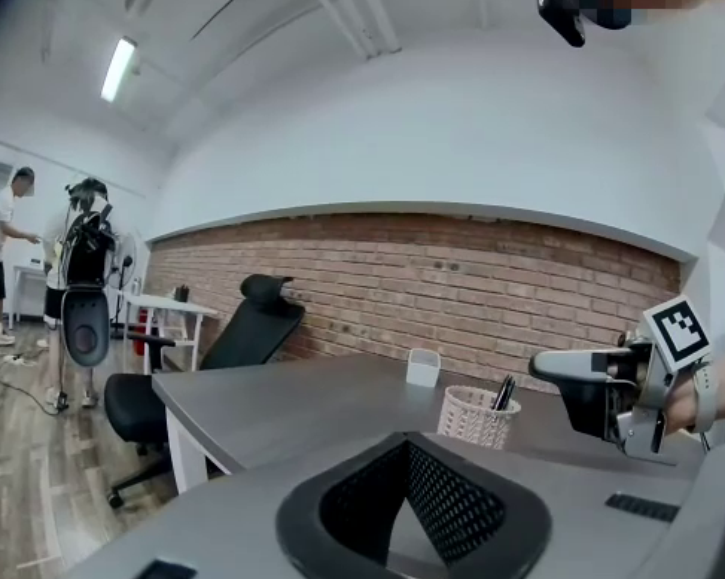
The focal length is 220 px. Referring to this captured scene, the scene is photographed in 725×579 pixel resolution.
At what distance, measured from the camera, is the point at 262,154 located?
1.602m

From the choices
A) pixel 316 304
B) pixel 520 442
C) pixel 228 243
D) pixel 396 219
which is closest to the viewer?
pixel 520 442

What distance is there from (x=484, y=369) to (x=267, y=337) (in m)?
1.002

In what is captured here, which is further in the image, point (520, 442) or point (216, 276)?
point (216, 276)

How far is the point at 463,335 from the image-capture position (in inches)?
33.56

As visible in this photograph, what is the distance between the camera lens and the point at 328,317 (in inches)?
46.53

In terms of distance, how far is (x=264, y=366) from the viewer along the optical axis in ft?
1.794

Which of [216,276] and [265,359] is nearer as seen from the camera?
[265,359]

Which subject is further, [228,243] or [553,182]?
[228,243]

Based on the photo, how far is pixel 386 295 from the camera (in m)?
1.052

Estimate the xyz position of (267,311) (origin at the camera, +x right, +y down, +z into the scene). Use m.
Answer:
(-0.516, 0.113, 1.196)

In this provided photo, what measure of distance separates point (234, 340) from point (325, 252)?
680 mm

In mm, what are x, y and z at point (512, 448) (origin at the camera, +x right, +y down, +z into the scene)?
(243, 264, 263)

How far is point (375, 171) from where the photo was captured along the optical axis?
1.054 metres

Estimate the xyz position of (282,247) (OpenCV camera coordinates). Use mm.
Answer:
(-519, -272, 1453)

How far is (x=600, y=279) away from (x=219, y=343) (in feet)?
6.184

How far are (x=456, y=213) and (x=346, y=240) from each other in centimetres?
58.2

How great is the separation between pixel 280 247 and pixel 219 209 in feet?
2.691

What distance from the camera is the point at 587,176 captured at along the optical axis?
1.949 feet

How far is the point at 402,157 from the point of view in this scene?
100.2cm

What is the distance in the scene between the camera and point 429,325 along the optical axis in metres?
0.930

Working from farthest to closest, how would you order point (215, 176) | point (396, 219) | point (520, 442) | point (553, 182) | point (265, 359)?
point (215, 176)
point (396, 219)
point (265, 359)
point (553, 182)
point (520, 442)

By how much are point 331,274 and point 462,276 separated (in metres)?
0.674
